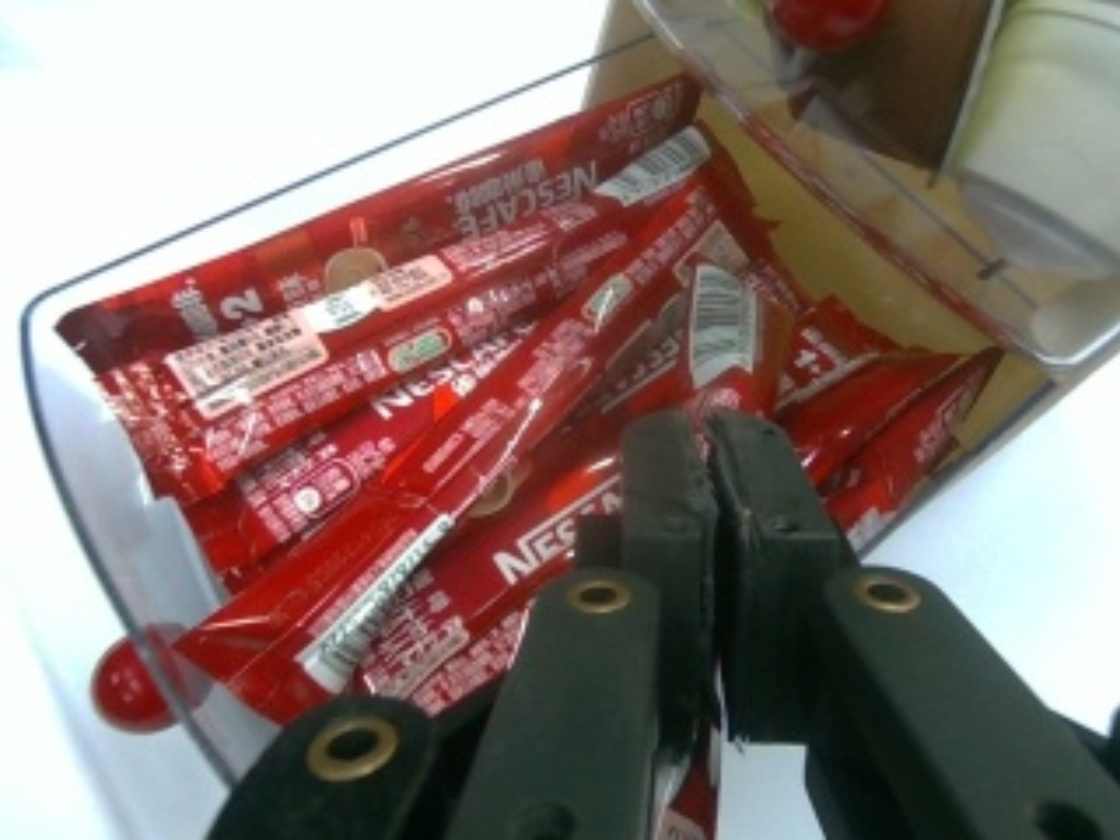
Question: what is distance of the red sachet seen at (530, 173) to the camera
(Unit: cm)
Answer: 17.0 centimeters.

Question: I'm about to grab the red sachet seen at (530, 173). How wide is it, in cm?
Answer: 1.4 centimeters.

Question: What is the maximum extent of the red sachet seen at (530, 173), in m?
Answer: 0.145 meters.

